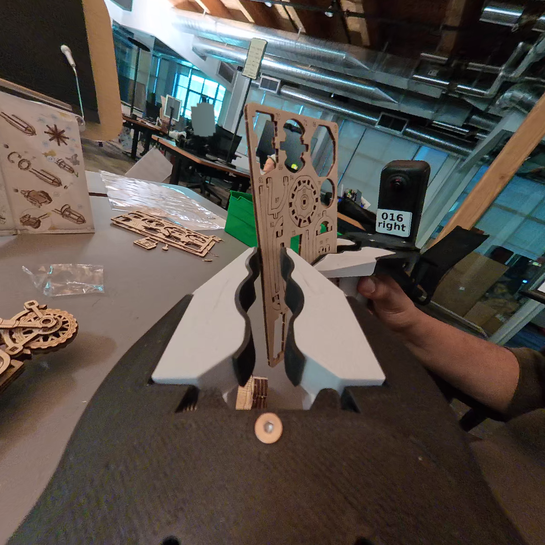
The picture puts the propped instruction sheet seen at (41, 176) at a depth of 0.301 metres.
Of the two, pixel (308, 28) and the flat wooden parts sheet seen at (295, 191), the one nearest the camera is the flat wooden parts sheet seen at (295, 191).
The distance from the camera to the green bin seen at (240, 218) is 0.558 metres.
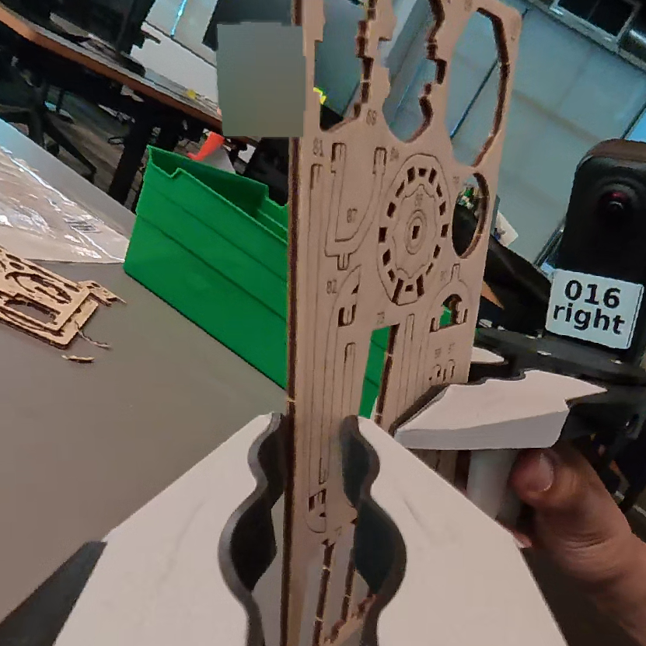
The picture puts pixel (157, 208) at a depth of 0.548 metres.
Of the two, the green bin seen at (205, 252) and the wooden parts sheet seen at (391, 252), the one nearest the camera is the wooden parts sheet.
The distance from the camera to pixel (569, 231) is 0.287 metres.
